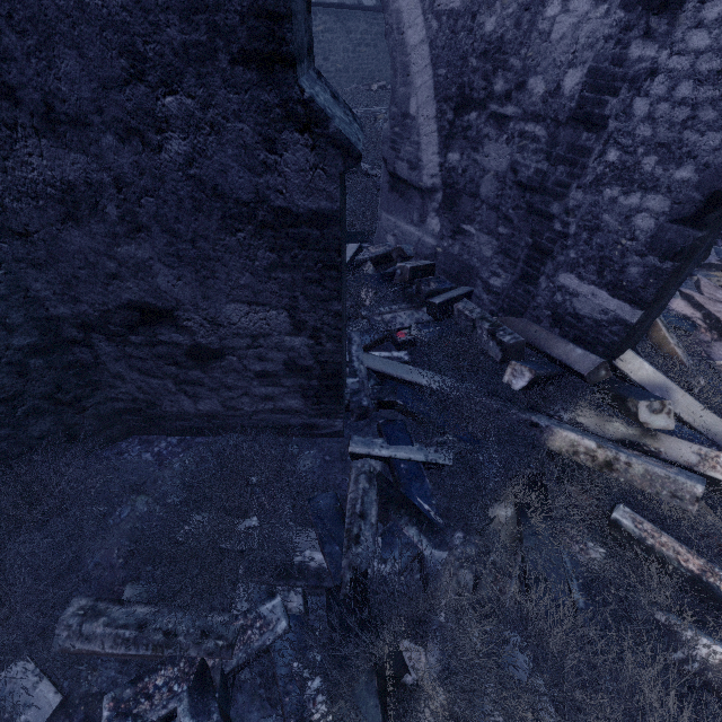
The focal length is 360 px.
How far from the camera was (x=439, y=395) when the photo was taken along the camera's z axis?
3.17m

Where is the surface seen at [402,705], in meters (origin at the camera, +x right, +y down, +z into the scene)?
(0.20, 1.67, 1.75)

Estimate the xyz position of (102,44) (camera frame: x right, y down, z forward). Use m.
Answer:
(-0.93, -1.14, 1.30)

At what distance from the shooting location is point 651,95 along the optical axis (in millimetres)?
2307

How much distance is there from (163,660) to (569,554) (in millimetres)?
2414

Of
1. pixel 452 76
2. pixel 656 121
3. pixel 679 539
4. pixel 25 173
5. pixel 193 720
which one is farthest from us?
pixel 452 76

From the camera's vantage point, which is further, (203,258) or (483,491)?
(483,491)

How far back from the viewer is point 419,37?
11.3 ft

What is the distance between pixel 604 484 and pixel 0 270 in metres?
3.96

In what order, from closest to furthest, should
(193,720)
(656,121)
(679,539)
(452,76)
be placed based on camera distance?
(193,720) < (656,121) < (679,539) < (452,76)

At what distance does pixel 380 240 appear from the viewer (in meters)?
5.04

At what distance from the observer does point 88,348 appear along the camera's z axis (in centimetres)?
229

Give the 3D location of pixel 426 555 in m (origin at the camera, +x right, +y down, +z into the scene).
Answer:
(0.39, 1.15, 2.13)

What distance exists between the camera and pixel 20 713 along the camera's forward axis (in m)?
1.68

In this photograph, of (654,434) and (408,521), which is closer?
(408,521)

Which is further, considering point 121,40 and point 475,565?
point 475,565

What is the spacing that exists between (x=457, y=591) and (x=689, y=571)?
1.33 metres

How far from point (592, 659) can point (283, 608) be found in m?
1.64

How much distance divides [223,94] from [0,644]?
9.16 ft

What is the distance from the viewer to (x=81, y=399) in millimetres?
2521

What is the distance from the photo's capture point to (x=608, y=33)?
7.78 feet

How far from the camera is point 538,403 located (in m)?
3.13

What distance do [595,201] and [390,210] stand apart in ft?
8.27
